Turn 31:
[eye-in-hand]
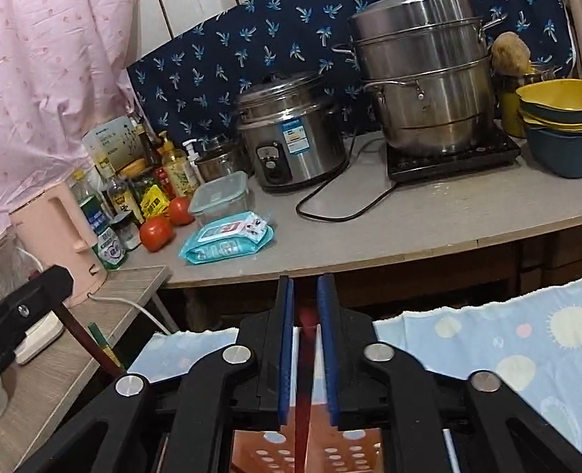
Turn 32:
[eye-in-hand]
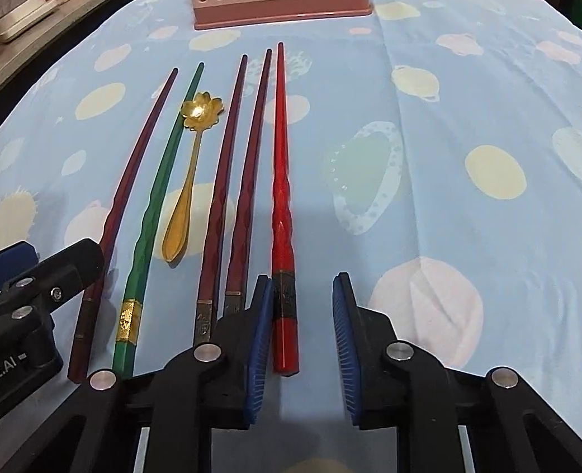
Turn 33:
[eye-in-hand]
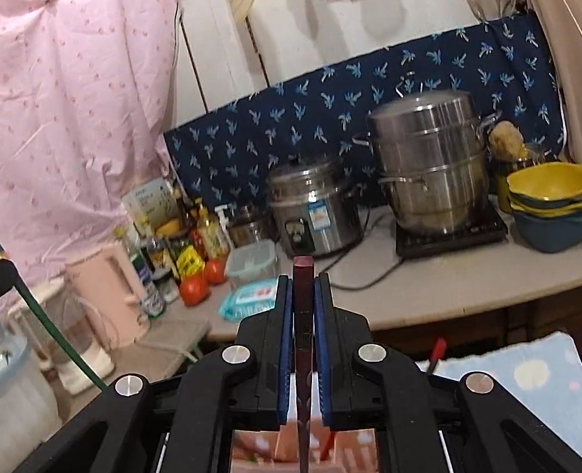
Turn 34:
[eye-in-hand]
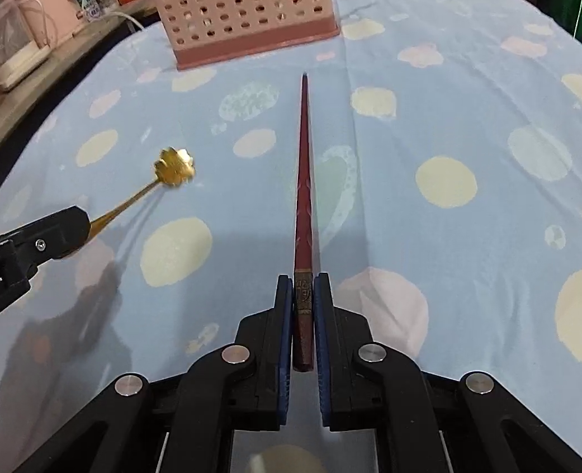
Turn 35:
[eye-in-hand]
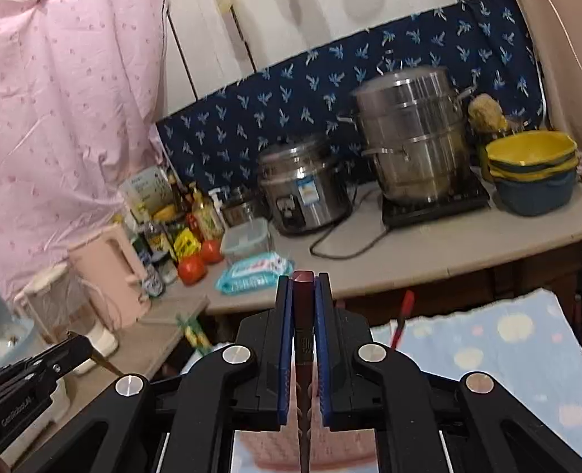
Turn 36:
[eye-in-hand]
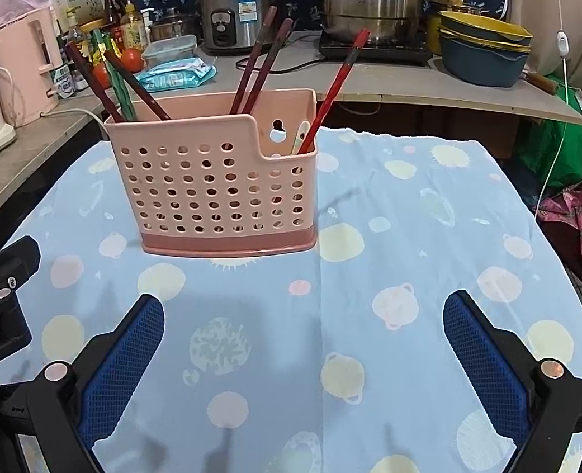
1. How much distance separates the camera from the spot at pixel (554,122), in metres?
Approx. 0.664 metres
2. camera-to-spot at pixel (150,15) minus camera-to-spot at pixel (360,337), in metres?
Approx. 0.717 metres
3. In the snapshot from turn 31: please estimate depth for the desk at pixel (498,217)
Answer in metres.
Approx. 0.479 metres
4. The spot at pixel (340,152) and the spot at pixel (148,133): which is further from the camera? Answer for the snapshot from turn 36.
The spot at pixel (340,152)
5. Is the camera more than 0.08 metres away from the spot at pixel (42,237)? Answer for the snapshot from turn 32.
Yes
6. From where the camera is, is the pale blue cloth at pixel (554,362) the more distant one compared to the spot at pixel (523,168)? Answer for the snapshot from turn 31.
No
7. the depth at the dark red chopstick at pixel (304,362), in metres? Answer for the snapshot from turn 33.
Approx. 0.119 metres
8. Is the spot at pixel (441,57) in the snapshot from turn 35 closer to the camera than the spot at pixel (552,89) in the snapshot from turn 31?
No
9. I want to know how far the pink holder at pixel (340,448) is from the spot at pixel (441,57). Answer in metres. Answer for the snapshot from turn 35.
Approx. 1.092 metres
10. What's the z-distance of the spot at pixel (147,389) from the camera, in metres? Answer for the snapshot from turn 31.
Approx. 0.067 metres
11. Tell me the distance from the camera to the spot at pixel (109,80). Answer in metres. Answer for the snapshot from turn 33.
Approx. 0.983 metres
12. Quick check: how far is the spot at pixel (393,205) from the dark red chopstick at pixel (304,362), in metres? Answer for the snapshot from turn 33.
Approx. 0.779 metres
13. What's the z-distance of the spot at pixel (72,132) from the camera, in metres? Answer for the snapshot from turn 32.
Approx. 0.230 metres
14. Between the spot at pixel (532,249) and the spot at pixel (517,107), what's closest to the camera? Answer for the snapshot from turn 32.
The spot at pixel (532,249)
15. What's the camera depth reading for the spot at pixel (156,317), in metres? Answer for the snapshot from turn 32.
Approx. 0.137 metres
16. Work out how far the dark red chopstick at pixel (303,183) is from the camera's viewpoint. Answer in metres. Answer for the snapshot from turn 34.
Approx. 0.160 metres
